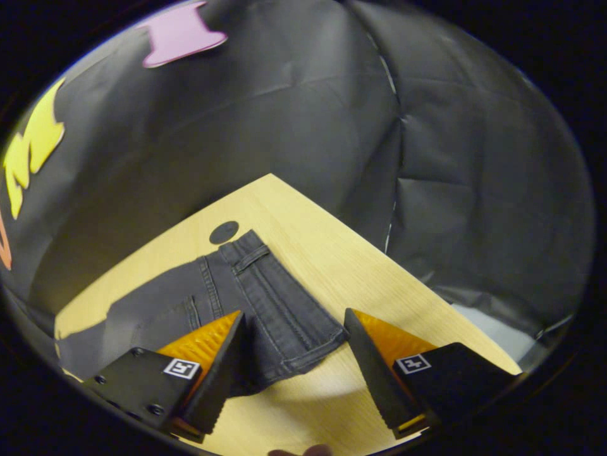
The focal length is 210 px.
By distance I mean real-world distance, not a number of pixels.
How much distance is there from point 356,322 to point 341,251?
86 mm

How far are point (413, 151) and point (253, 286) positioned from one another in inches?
21.94

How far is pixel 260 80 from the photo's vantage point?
1.005 ft

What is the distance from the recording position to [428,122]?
387 mm

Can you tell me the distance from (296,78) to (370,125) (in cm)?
21.7

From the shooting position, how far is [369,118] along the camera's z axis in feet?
1.351

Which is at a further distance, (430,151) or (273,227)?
(430,151)

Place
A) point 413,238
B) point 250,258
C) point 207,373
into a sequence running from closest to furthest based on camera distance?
point 207,373
point 250,258
point 413,238

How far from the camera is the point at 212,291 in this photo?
7.45 inches

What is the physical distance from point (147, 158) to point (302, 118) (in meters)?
0.336

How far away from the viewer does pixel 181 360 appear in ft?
0.200

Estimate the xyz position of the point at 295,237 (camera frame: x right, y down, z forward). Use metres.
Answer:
(-0.009, 0.012, 0.226)

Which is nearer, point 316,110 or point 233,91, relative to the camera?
point 233,91

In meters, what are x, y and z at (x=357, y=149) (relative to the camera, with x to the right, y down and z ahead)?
(0.131, -0.212, 0.445)

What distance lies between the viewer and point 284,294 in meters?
0.164

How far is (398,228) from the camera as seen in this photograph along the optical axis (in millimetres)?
683

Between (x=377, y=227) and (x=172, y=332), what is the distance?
65.5cm

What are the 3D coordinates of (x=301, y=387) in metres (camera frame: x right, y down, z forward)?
(0.001, 0.119, 0.094)

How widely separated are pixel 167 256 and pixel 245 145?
29.2 centimetres

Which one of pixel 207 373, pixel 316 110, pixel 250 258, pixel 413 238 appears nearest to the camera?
pixel 207 373

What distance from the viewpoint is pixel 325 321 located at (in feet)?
0.436

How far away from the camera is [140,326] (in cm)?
15.7
